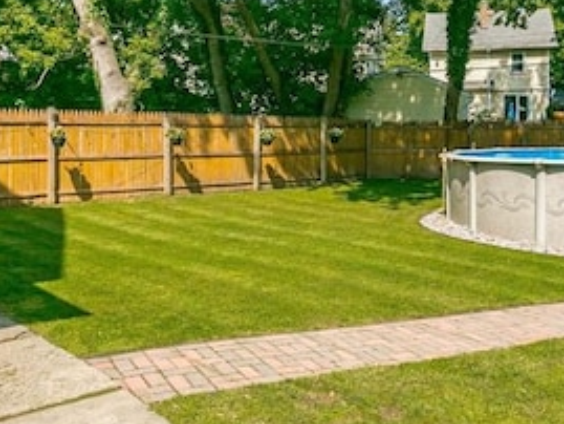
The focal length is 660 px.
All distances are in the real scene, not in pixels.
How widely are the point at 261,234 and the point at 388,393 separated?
6.58 m

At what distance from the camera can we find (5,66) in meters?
20.5

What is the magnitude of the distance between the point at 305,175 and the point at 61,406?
14.9m

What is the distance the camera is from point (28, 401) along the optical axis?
4.14 metres

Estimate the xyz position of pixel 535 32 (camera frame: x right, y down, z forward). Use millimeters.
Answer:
(13877, -9789, 34383)

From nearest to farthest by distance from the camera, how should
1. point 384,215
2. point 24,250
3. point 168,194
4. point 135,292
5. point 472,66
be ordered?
point 135,292 → point 24,250 → point 384,215 → point 168,194 → point 472,66

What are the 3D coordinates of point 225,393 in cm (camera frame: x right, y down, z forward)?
(-34, 112, 434)

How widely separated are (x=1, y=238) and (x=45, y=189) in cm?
420

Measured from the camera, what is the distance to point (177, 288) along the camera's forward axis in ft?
23.3

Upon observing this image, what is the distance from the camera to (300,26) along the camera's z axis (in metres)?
21.2

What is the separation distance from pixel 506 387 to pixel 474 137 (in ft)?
58.7

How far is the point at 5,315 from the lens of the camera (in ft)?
19.7

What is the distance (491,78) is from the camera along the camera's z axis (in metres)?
36.0

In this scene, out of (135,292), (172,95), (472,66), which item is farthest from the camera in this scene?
(472,66)

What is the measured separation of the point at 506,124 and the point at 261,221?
13220 mm

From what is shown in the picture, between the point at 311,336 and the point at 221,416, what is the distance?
165 cm

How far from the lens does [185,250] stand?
30.6 feet

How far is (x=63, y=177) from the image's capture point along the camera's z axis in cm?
1433

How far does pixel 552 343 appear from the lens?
5.33 m

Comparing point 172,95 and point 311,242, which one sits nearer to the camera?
point 311,242

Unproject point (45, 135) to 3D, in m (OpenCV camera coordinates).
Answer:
(-4.85, -1.63, 13.94)

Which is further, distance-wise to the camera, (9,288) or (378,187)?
(378,187)

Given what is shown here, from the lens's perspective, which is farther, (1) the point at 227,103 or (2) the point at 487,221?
(1) the point at 227,103
